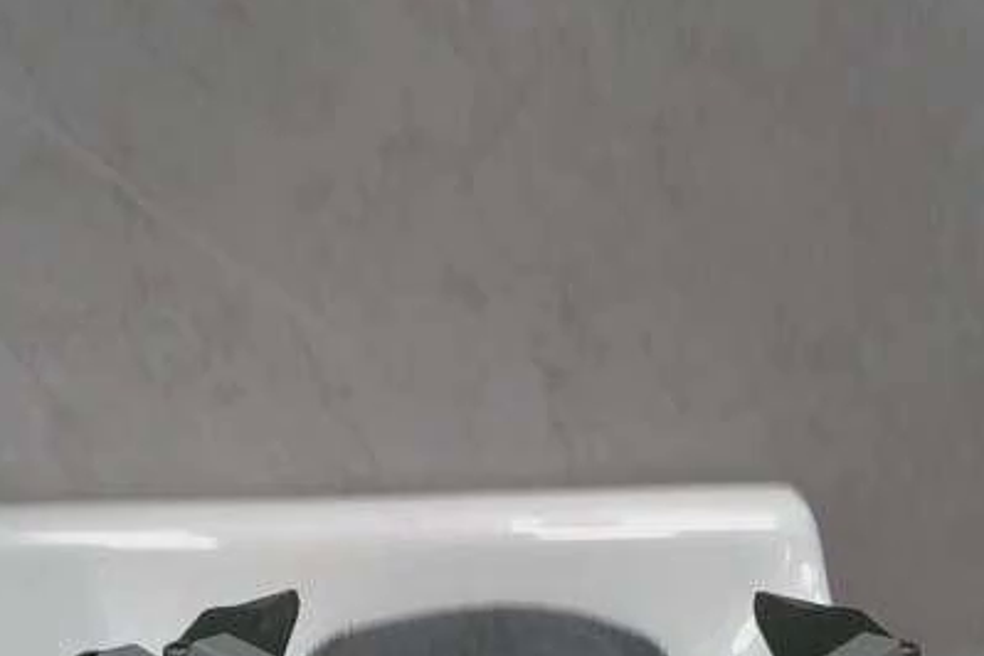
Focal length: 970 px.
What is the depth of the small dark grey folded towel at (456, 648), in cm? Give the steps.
Actual size ≈ 10.2 cm
Edges: (316, 647), (662, 650)
Apparent size = √((662 − 316)² + (650 − 647)²) = 346 px
Distance from the camera = focal length × actual size / apparent size = 970 × 10.2 / 346 = 28.6 cm
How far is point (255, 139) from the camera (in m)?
0.269
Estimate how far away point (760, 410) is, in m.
0.304
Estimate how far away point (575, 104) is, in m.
0.270
